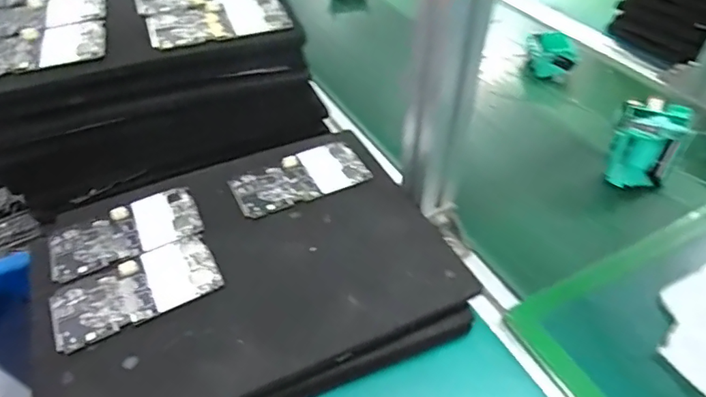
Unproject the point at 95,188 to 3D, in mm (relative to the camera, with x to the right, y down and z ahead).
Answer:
(-287, -10, 518)

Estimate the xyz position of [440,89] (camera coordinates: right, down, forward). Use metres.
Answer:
(0.066, -0.084, 0.383)

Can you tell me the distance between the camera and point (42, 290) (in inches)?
15.42

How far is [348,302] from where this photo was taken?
0.39 meters

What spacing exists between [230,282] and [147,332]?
74mm

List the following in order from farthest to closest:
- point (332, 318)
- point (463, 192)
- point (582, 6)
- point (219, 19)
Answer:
point (582, 6)
point (463, 192)
point (219, 19)
point (332, 318)

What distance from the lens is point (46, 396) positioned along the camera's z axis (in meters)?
0.33

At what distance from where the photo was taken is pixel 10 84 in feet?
1.33

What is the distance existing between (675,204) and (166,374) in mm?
537

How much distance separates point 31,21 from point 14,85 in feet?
0.31

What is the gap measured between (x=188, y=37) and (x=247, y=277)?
0.24 metres

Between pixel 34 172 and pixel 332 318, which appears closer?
pixel 332 318

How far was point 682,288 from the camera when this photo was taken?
0.44 meters

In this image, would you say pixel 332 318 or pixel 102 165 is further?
pixel 102 165

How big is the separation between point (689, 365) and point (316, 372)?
0.29 m

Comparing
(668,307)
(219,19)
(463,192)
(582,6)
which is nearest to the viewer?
(668,307)

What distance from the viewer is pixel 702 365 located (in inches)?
15.20

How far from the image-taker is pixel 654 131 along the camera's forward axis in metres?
0.52

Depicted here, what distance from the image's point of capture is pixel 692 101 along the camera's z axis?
0.66m

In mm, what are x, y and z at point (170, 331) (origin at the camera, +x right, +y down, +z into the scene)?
(-144, 105, 368)

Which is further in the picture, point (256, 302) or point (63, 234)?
point (63, 234)

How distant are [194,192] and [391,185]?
19.6 cm

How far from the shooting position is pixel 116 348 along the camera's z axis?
14.12 inches
